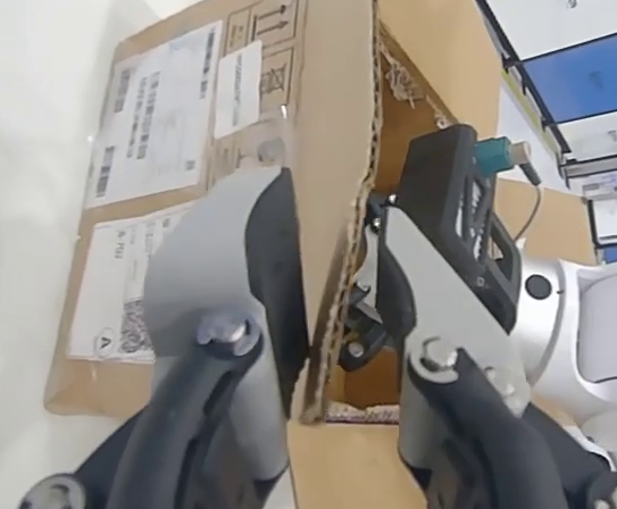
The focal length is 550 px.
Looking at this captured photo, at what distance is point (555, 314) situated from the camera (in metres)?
0.282

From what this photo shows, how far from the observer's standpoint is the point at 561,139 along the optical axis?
568.4cm

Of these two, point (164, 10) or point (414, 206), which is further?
point (164, 10)

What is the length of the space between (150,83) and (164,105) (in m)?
0.027

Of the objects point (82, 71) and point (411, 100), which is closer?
point (82, 71)

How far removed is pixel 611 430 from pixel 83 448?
0.952ft

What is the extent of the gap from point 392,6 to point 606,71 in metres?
4.717

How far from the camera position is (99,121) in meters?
0.344

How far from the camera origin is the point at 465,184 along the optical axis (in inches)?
8.54

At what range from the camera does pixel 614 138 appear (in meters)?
5.453

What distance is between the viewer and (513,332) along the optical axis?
278 mm

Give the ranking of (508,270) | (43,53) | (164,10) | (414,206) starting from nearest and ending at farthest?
(414,206)
(508,270)
(43,53)
(164,10)

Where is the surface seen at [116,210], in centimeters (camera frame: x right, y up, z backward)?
(-10.7, 2.5, -30.8)

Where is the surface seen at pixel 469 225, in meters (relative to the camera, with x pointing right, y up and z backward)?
(0.064, 0.011, -0.213)

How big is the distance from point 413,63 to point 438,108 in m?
0.057

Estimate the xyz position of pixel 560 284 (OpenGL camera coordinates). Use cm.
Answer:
(13.6, -1.7, -28.8)

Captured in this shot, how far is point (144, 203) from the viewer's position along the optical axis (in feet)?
0.964

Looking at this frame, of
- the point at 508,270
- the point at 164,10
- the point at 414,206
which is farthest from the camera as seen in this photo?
the point at 164,10

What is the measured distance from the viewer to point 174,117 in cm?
29.7

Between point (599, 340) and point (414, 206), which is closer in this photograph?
point (414, 206)

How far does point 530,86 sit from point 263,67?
488.1 centimetres

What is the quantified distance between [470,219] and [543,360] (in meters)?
0.113

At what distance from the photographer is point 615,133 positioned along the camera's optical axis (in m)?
5.342
